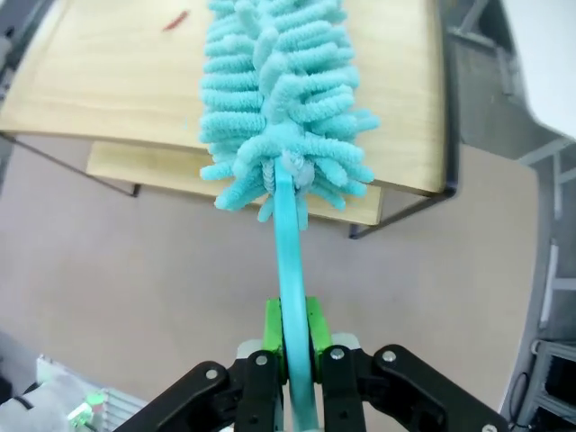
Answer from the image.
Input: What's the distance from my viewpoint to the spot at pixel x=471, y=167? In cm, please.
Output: 50.2 cm
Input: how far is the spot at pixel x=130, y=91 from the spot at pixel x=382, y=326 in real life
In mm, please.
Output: 473 mm
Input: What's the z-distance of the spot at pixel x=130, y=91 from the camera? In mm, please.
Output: 219 mm
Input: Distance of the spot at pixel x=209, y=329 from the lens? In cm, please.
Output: 54.4 cm
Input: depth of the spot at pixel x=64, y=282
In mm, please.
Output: 540 mm
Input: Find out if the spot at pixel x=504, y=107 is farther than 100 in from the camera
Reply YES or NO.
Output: NO
